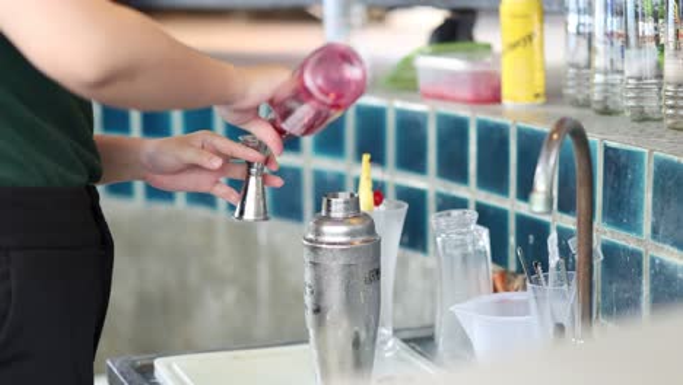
Please tell me the depth of the chrome faucet at x=583, y=209 as seen from the camera. (in feet)
Answer:
Around 8.0 feet.
please estimate depth for the shaker lid at x=342, y=222
(in feet)
Answer:
Around 8.2 feet.
What distance separates the pink plastic bottle at x=318, y=91 from the camera, in feet?
Answer:
Around 7.4 feet.
Is the metal jigger at x=253, y=185 at less than 5.1 feet from the camera? Yes or no?
Answer:
No.
